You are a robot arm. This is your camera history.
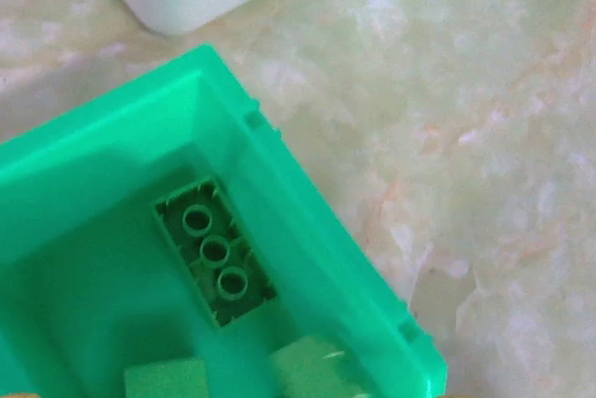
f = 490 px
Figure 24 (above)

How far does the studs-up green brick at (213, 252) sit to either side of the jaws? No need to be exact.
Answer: Left: 1cm
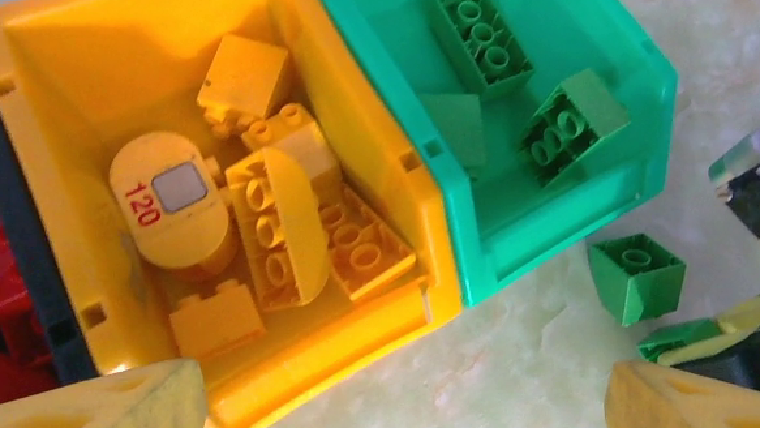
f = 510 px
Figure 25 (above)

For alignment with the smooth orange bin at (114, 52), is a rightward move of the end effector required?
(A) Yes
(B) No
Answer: B
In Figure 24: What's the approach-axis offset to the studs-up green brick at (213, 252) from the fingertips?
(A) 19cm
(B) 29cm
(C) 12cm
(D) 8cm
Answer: C
